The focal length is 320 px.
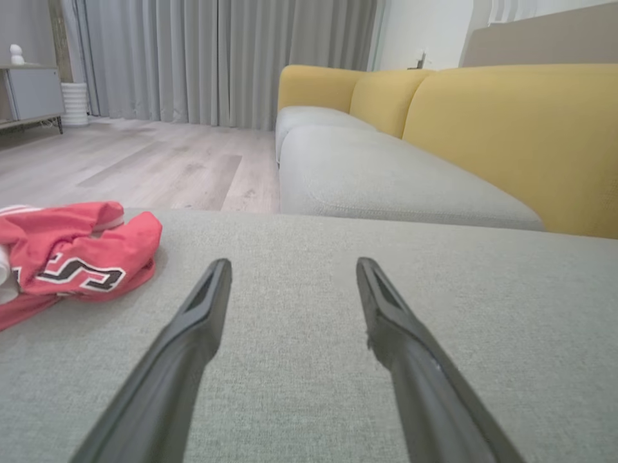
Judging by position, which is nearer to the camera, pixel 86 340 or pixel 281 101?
pixel 86 340

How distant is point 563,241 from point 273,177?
1.628 metres

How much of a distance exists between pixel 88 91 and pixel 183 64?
1.078 metres

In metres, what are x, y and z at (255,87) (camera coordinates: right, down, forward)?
(-0.593, -1.592, 3.485)

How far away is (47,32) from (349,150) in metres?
3.284

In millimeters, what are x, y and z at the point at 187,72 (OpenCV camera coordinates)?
(-1307, -1703, 3342)

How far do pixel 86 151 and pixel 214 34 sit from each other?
196.6 centimetres

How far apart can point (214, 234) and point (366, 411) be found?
0.861 ft

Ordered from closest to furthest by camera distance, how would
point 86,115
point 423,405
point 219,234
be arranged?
point 423,405
point 219,234
point 86,115

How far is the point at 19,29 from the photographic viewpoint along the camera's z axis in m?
2.304

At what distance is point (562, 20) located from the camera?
1.143 meters

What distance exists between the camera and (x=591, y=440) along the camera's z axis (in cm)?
18.5

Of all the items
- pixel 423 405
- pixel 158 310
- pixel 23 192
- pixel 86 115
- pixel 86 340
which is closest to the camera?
pixel 423 405

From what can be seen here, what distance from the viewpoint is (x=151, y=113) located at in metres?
3.456

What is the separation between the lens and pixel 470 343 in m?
0.244

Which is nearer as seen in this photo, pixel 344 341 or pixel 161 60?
pixel 344 341

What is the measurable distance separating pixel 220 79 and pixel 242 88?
24.7 centimetres

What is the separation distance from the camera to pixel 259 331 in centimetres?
23.3

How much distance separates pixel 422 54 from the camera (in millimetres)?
2208

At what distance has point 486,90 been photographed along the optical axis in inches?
41.74

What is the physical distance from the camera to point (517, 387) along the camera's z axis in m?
0.213

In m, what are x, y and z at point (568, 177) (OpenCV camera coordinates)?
(0.589, -0.124, 0.727)

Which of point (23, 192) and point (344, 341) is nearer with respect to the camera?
point (344, 341)
